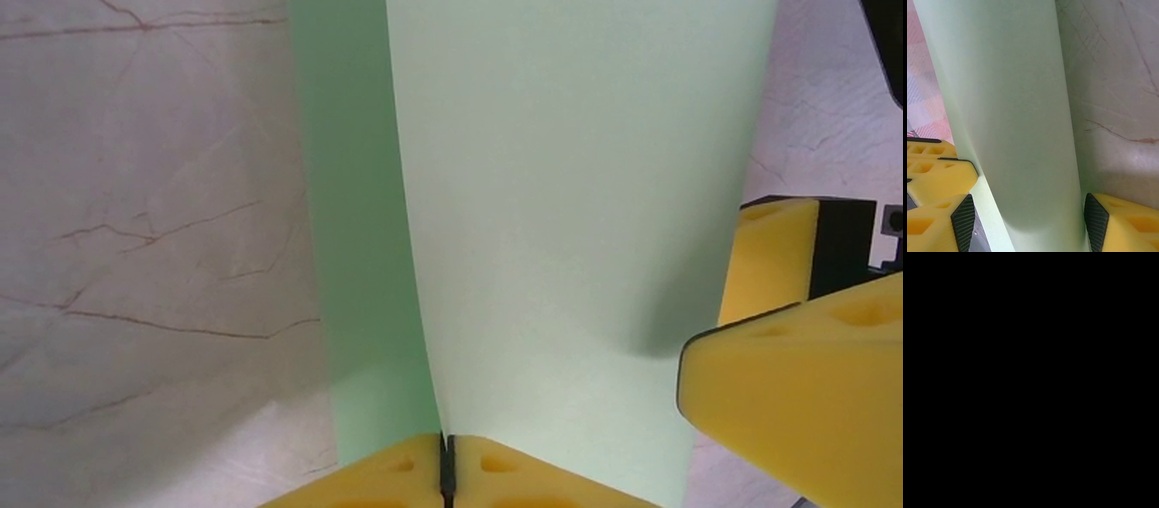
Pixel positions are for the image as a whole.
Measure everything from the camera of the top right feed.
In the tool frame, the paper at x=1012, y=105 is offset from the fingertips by 6 mm left, 49 mm up and 4 mm back.
